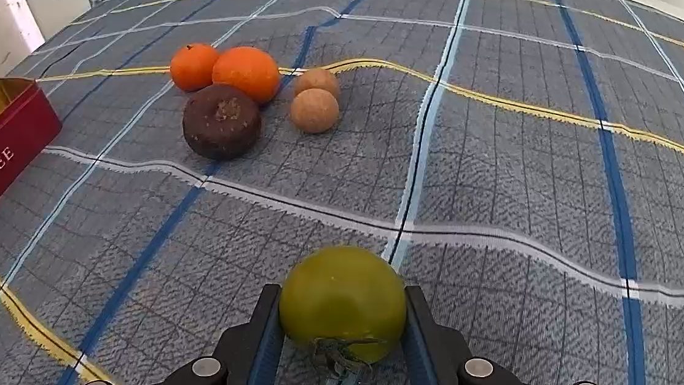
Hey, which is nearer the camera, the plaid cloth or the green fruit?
the green fruit
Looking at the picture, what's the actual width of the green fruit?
approximately 3.8 centimetres
